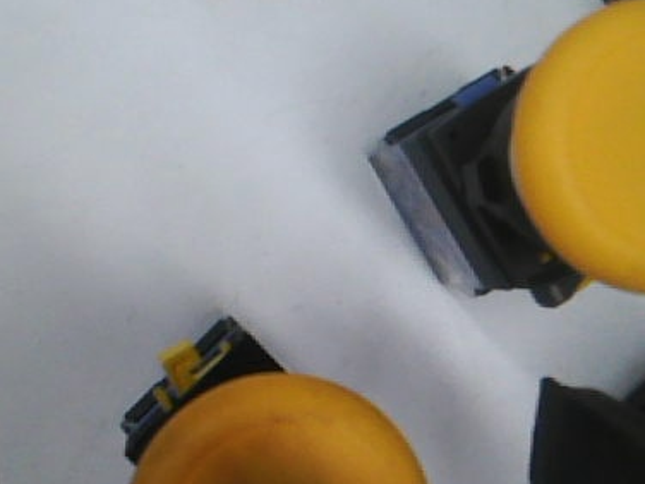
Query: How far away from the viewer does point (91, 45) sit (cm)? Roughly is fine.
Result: 17 cm
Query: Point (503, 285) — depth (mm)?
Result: 153 mm
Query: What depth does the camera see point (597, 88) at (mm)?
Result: 110 mm
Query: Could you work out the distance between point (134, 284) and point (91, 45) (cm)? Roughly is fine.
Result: 5 cm
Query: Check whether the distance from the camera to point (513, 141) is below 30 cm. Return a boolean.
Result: true
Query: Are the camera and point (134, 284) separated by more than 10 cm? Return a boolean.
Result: true
